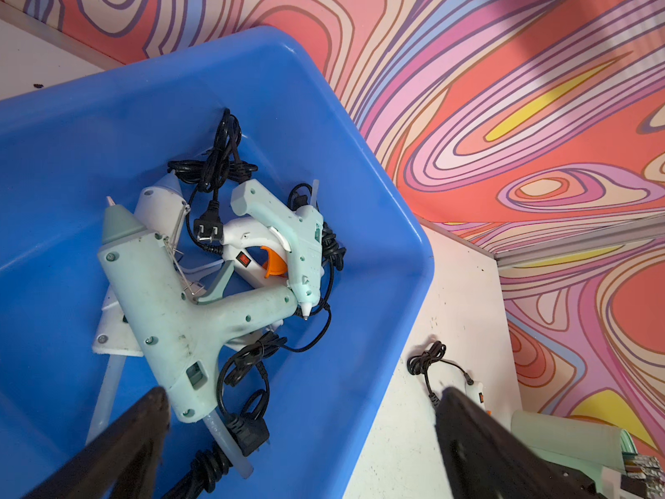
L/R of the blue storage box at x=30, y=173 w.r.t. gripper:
Left
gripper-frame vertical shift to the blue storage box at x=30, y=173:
Up by 5cm
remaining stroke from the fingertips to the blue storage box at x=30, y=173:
11cm
